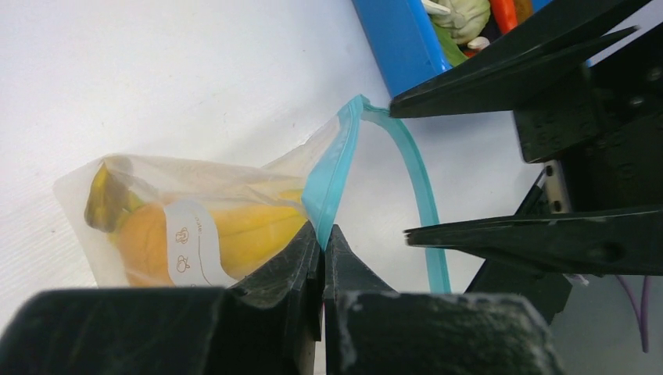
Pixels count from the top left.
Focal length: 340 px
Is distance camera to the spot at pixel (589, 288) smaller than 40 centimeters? No
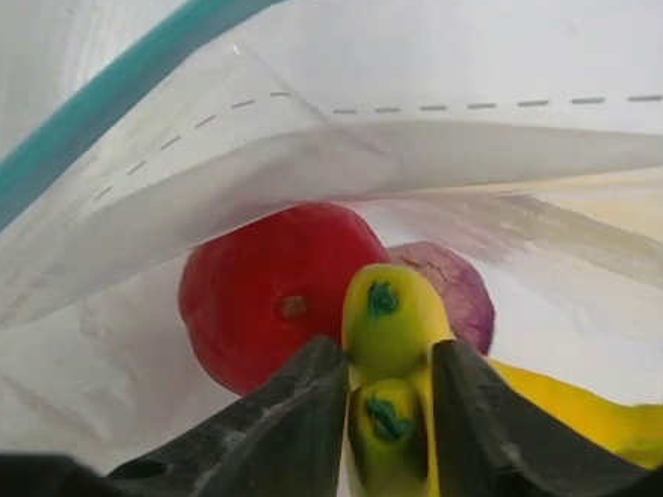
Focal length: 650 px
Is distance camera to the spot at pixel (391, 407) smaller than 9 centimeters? No
